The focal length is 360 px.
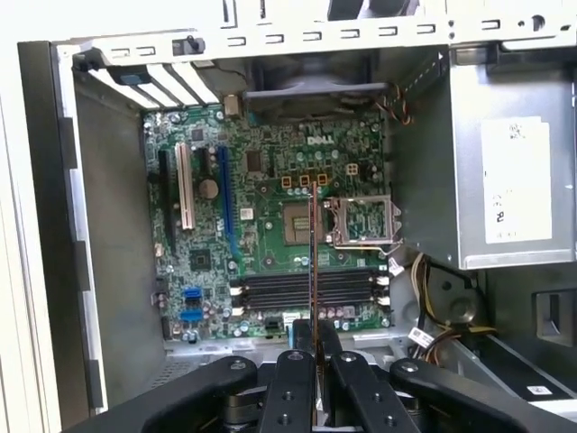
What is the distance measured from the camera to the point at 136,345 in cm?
32.6

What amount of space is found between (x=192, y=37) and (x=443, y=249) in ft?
0.702

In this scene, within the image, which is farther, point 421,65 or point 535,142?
point 421,65

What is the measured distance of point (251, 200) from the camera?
371 millimetres

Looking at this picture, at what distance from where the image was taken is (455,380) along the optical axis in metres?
0.097

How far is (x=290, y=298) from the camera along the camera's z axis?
0.372 m

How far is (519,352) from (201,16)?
45.0 centimetres

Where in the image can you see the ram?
(313,244)

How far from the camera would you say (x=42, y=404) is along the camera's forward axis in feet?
1.310

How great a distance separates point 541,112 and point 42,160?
0.308m

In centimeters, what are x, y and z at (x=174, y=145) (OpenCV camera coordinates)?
(-11.9, -7.7, 36.7)

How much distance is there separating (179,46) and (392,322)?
33.0 centimetres

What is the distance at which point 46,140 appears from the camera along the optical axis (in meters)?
0.210

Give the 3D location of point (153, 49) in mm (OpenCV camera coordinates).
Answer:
(-79, -100, 206)

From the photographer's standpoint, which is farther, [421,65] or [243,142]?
[243,142]

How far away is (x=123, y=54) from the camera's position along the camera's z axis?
0.677 ft

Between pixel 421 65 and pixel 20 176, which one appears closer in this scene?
pixel 421 65

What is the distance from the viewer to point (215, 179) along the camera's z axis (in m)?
0.367
